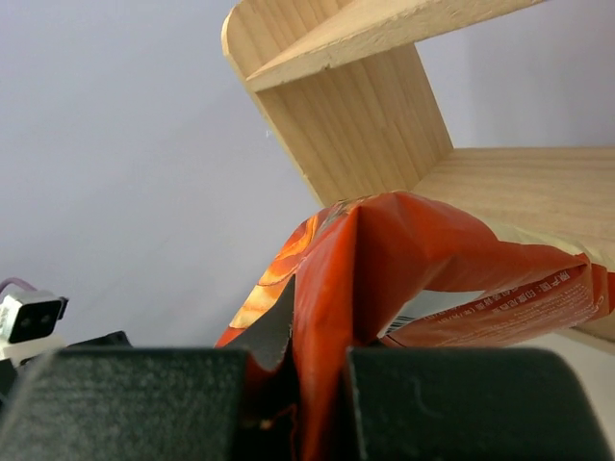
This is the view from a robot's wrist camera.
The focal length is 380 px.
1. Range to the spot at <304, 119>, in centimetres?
Close to 37.2 centimetres.
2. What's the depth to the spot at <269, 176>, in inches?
Close to 32.4 inches.
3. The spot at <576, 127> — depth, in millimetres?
It's 522 millimetres away.
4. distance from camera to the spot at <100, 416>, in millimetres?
Depth: 30 millimetres.
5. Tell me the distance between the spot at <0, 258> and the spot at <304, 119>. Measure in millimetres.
approx 577 millimetres
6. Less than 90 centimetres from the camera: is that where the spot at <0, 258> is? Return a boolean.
true
